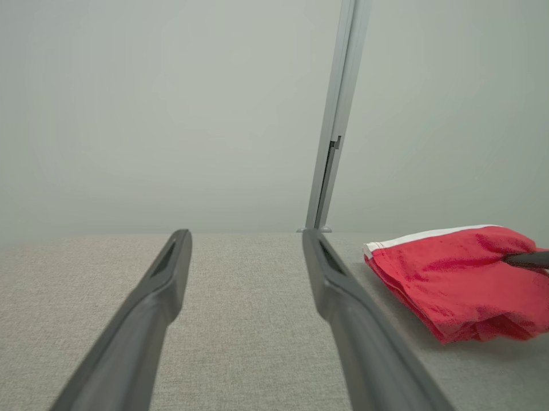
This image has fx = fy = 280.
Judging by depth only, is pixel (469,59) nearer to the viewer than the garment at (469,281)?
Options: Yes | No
No
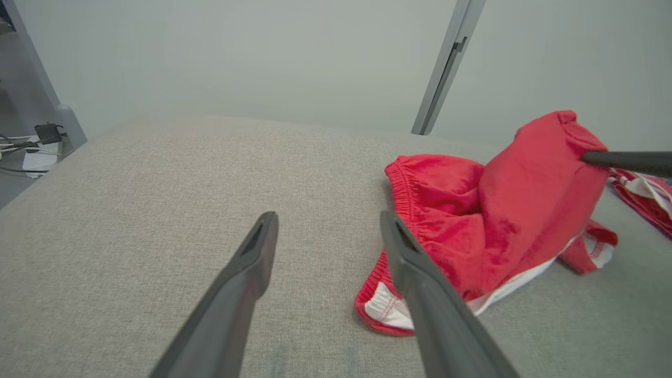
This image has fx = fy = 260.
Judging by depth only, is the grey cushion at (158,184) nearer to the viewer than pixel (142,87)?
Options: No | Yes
Yes
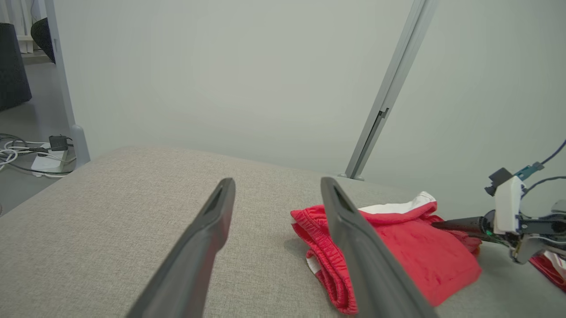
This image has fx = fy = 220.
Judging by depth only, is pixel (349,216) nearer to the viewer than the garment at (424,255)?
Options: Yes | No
Yes
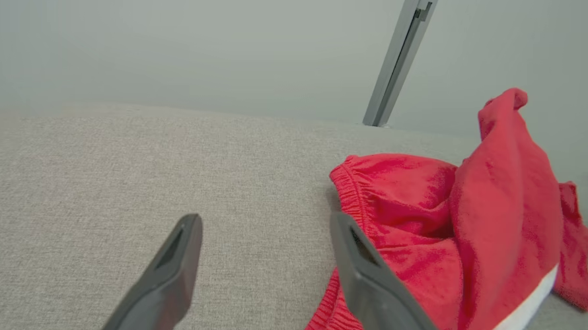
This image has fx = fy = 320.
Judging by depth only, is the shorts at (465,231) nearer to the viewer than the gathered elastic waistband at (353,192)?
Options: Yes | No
Yes
